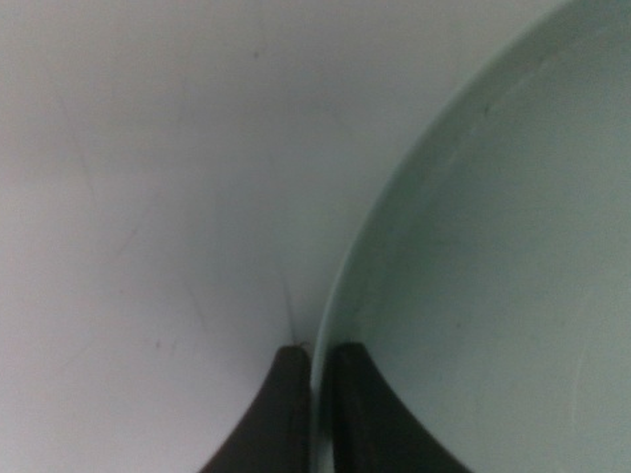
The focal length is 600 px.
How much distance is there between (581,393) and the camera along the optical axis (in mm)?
123

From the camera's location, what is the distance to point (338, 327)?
113 millimetres

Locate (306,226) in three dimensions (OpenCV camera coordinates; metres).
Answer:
(-0.002, -0.002, 0.107)

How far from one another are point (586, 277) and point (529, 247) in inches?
0.53

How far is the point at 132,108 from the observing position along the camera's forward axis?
98 mm

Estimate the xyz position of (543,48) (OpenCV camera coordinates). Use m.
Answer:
(0.040, -0.033, 0.105)

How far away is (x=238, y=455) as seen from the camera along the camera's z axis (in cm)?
7.8

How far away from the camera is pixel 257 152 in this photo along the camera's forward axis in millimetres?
102

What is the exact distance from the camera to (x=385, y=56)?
103 millimetres

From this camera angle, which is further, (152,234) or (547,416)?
(547,416)

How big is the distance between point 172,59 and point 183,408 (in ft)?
0.208

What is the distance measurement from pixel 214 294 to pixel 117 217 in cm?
2.2

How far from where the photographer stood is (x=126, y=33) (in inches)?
3.74

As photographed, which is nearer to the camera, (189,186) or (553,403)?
(189,186)

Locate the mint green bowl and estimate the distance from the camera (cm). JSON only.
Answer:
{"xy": [541, 278], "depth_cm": 11.6}

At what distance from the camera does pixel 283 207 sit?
0.105 m
